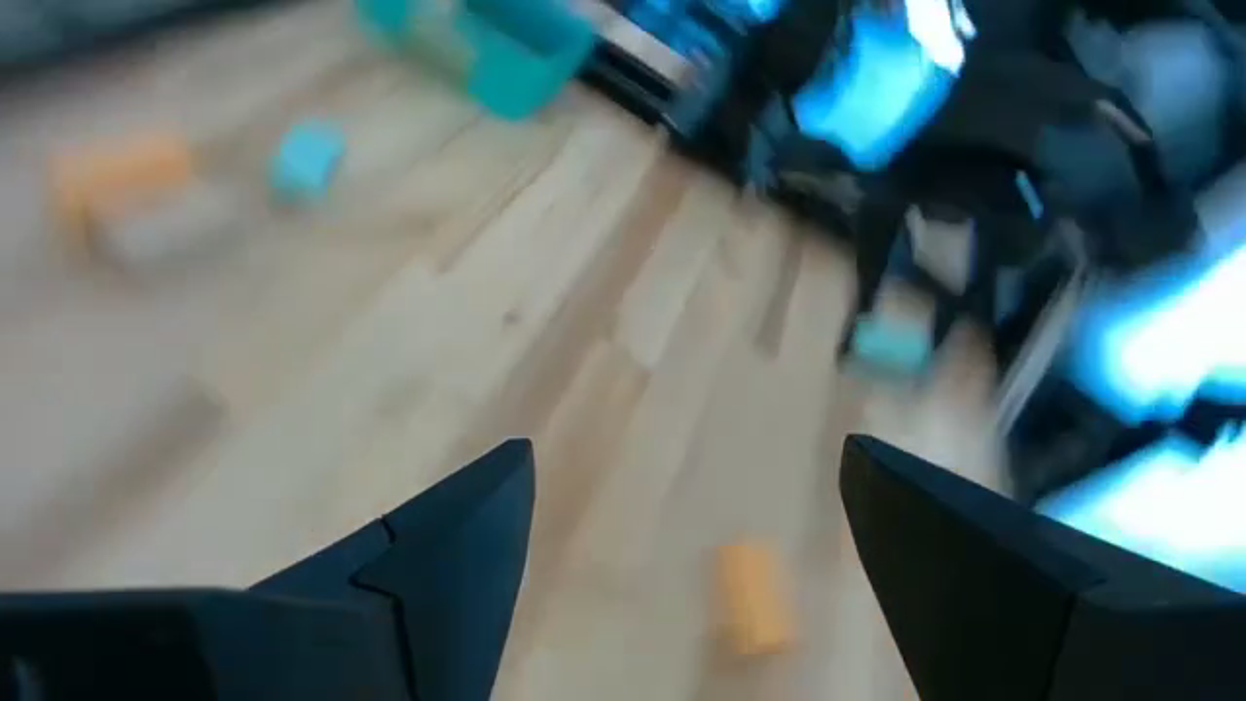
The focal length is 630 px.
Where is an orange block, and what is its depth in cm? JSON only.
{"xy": [750, 575], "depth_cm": 36.5}
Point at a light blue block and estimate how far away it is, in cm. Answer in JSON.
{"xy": [314, 145], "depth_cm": 41.5}
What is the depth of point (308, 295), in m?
0.367
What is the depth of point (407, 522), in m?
0.073
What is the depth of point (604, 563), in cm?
34.8
